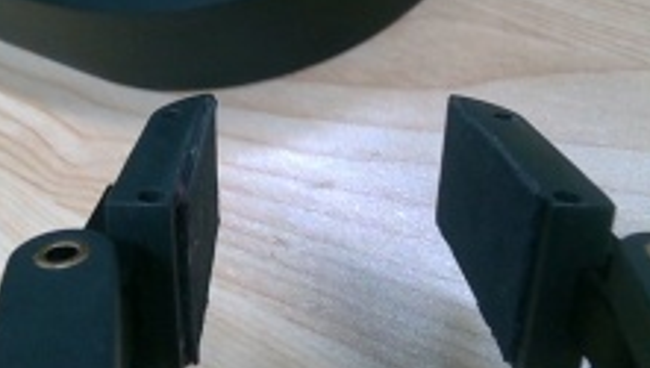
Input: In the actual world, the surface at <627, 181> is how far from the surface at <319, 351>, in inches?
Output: Approximately 2.8 in
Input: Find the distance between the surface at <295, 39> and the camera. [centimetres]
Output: Approximately 15.2 cm
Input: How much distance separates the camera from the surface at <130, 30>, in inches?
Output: Approximately 5.7 in
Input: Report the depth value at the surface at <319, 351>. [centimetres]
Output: Approximately 12.6 cm
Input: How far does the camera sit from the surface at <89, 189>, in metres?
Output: Approximately 0.155 m
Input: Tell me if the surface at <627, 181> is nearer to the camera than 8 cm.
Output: No
